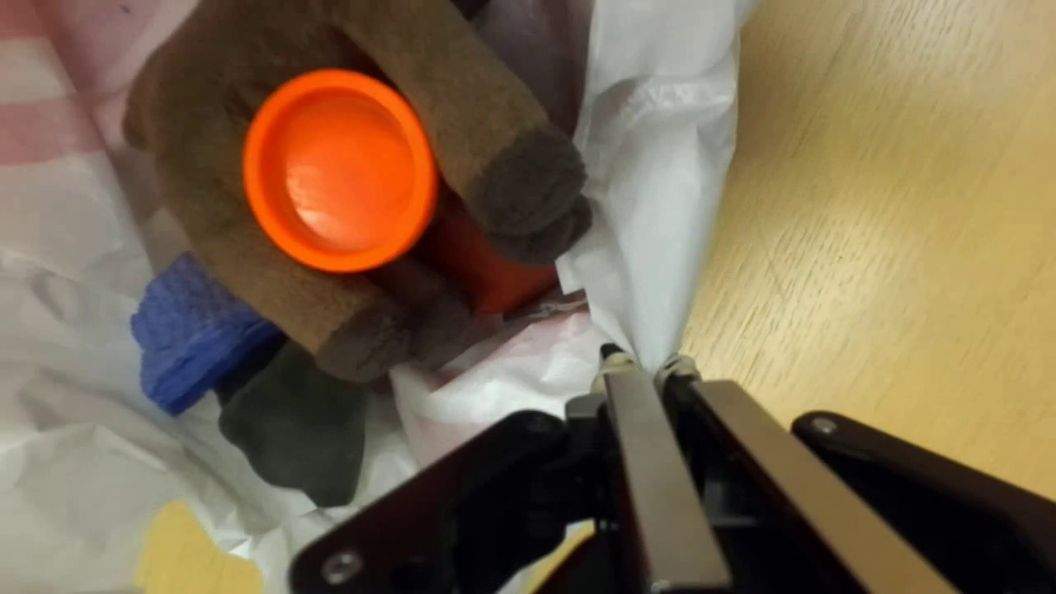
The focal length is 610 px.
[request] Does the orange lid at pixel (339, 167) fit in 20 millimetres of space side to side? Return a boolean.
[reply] False
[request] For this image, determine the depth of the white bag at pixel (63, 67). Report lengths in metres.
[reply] Looks like 0.247 metres.
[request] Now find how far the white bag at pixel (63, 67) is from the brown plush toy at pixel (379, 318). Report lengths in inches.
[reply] About 7.7 inches.
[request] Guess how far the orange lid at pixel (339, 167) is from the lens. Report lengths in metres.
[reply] Close to 0.164 metres.
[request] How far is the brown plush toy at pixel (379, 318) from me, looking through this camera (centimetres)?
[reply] 16.9 centimetres, roughly.
